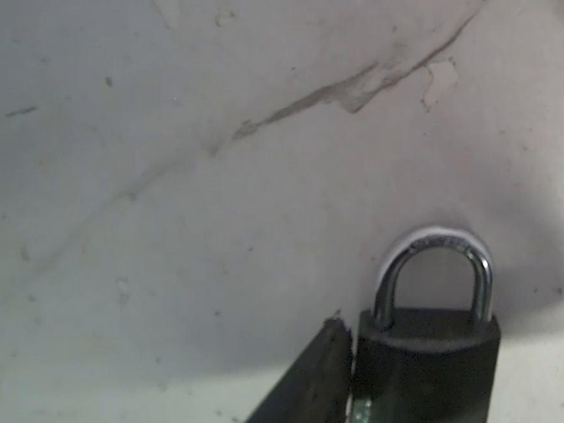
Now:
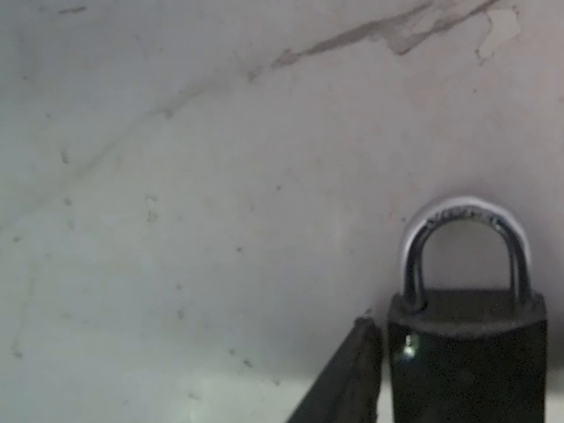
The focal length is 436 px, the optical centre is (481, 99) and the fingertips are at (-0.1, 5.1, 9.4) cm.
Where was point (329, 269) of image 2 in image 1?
[304, 313]
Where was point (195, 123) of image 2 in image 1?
[160, 201]
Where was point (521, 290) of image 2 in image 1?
[481, 308]
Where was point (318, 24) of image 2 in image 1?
[273, 95]
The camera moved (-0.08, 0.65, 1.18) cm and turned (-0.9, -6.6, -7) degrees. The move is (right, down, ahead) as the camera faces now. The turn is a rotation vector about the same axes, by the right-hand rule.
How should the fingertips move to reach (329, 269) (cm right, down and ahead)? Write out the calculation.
Match in image 1: (304, 313)
Lens distortion: small, but non-square pixels can throw off triangulation
Estimated depth ≈ 9.4 cm
Right of the camera ≈ -3.3 cm
Down from the camera ≈ 3.4 cm
Offset = (right, down, depth) − fingertips = (-3.3, 3.4, 9.4) − (-0.1, 5.1, 9.4) = (-3.2, -1.7, 0.0) cm
If I closed now, would that point be between the fingertips? maybe
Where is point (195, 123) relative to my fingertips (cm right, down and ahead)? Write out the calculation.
Match in image 1: (160, 201)
Lens distortion: small, but non-square pixels can throw off triangulation
Estimated depth ≈ 8.8 cm
Right of the camera = (x − centre x) × depth / focal length = (195 − 481) × 8.8 / 436 = -5.8 cm
Down from the camera = (y − centre y) × depth / focal length = (123 − 99) × 8.8 / 436 = 0.5 cm
Offset = (right, down, depth) − fingertips = (-5.8, 0.5, 8.8) − (-0.1, 5.1, 9.4) = (-5.7, -4.6, -0.6) cm
If I closed now, would that point be between the fingertips? no
